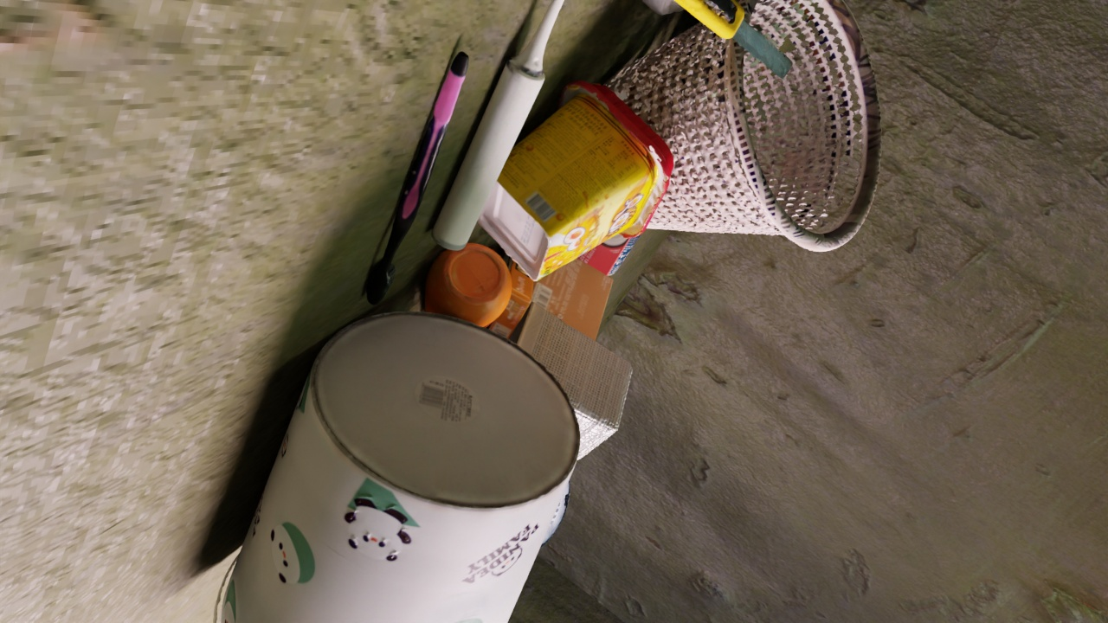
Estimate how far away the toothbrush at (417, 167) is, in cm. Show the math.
Edges: (463, 52), (369, 304)
True size parallel to the image plane ≈ 16.2 cm
Apparent size = √((463 - 369)² + (304 - 52)²) = 269 px
Focal length ≈ 790 px
Depth = focal length · true size / apparent size = 790 · 16.2 / 269 = 47.6 cm
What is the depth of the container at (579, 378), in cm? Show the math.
Edges: (532, 305), (605, 441)
True size parallel to the image plane ≈ 13.8 cm
Apparent size = √((605 - 532)² + (441 - 305)²) = 154 px
Depth = focal length · true size / apparent size = 790 · 13.8 / 154 = 70.8 cm
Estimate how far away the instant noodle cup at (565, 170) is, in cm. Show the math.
Edges: (639, 117), (513, 261)
True size parallel to the image plane ≈ 15.2 cm
Apparent size = √((639 - 513)² + (261 - 117)²) = 191 px
Depth = focal length · true size / apparent size = 790 · 15.2 / 191 = 62.9 cm
